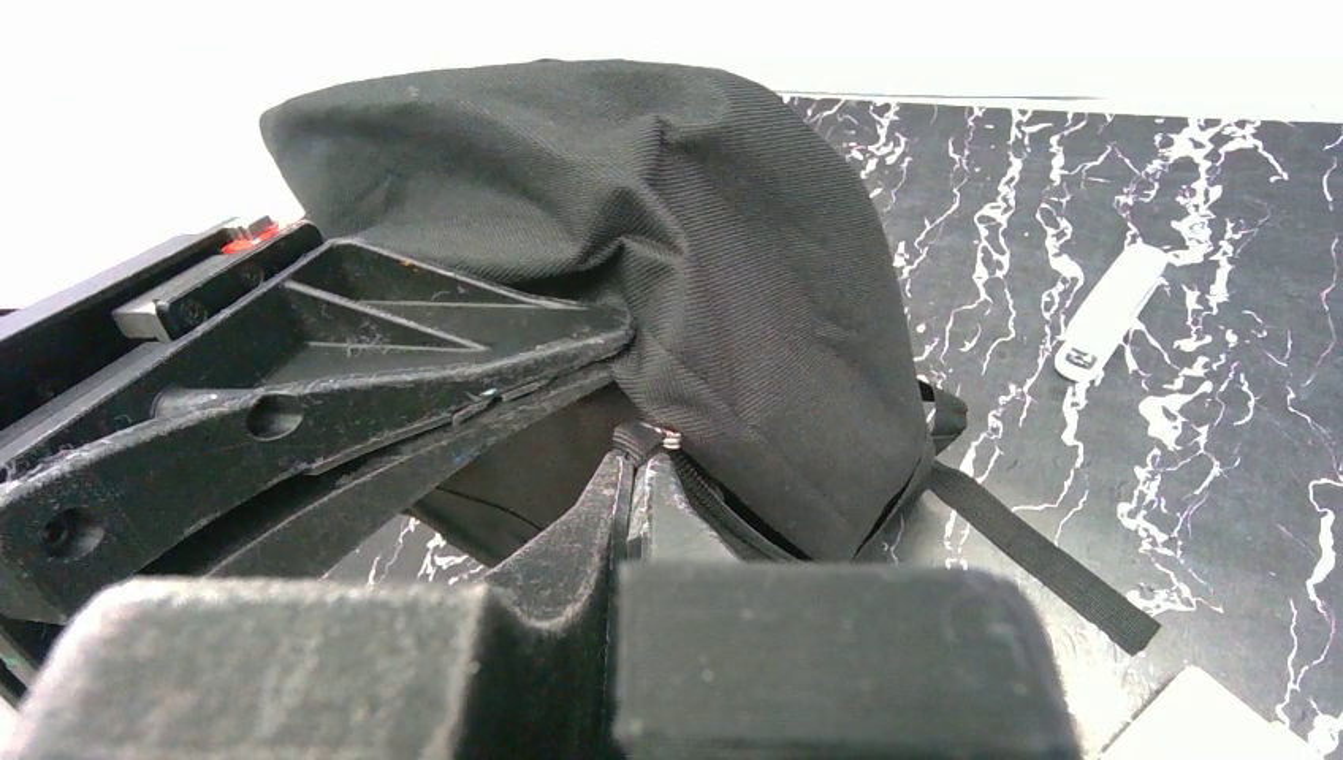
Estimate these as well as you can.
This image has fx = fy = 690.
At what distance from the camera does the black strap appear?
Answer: 0.444 m.
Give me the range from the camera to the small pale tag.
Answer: 0.475 m.
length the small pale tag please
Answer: 0.109 m.
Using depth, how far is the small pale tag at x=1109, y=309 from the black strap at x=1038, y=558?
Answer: 0.181 m.
